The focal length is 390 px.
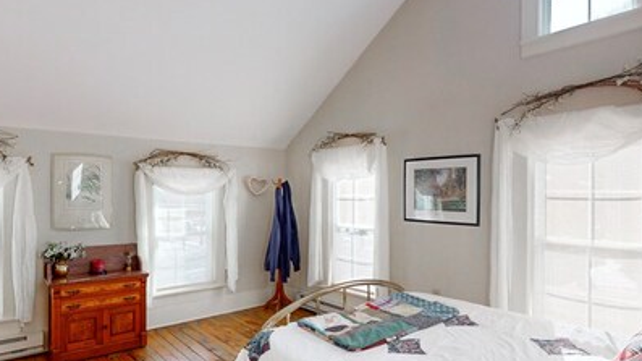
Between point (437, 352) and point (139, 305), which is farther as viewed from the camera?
point (139, 305)

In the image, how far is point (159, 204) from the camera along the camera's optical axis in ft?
14.2

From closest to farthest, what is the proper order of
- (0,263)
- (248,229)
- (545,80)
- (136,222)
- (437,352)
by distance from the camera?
(437,352), (545,80), (0,263), (136,222), (248,229)

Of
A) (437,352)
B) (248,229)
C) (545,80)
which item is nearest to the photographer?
(437,352)

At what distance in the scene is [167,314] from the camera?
4.28 m

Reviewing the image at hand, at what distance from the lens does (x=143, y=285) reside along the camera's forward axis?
376 centimetres

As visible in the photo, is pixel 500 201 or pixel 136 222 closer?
pixel 500 201

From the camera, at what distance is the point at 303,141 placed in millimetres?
5100

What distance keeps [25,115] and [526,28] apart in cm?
425

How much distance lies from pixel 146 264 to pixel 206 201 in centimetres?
101

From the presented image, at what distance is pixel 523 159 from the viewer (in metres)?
2.95

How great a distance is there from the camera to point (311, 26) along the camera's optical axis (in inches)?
148

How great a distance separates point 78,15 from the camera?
2.89m

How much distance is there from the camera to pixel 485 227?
3172 millimetres

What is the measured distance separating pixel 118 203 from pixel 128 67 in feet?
4.77

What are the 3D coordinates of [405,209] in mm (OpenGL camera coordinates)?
(816, -293, -3797)

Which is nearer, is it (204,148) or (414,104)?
(414,104)

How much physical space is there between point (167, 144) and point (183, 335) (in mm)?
2089

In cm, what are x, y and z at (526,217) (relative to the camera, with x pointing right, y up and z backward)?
(152, -28, -291)

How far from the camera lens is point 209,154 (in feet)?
15.2

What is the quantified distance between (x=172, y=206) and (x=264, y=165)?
1.31m

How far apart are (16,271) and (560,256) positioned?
449 cm

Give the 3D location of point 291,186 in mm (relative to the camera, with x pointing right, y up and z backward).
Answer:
(-401, -100, -5263)
